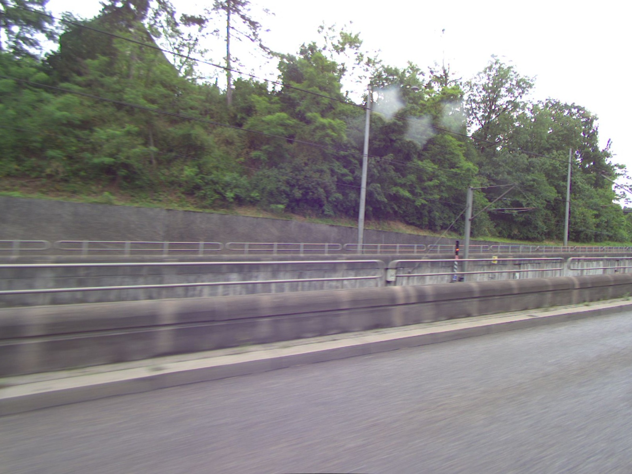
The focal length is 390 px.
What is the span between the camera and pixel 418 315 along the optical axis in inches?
250

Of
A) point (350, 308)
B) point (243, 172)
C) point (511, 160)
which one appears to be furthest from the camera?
point (511, 160)

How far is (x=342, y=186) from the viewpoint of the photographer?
30.6 metres

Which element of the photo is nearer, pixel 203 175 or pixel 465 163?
pixel 203 175

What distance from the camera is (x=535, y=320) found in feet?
23.4

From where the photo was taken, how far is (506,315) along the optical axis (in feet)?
23.3

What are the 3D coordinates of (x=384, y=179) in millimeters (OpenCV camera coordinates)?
(5329, -4305, 30107)

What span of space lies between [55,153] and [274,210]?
12.1 meters

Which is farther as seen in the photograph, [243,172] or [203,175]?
[243,172]

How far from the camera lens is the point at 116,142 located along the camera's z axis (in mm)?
21083

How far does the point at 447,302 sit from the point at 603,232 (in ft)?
226

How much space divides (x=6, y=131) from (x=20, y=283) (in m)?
12.7

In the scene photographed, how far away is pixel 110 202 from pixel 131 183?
8.19 ft

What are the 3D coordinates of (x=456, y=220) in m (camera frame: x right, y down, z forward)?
(12.83, -1.44, 35.18)

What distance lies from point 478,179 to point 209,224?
93.2 feet

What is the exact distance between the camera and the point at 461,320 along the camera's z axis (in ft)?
21.6

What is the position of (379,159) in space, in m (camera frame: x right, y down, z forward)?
(4.88, -5.70, 29.53)

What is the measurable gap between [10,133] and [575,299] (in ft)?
79.4

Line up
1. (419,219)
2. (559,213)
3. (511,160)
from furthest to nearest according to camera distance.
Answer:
(559,213) → (511,160) → (419,219)

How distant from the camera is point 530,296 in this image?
7879 millimetres

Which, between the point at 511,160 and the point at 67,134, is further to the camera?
the point at 511,160

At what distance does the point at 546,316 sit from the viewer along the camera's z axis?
7312mm

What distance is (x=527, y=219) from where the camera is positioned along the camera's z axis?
43.4 m
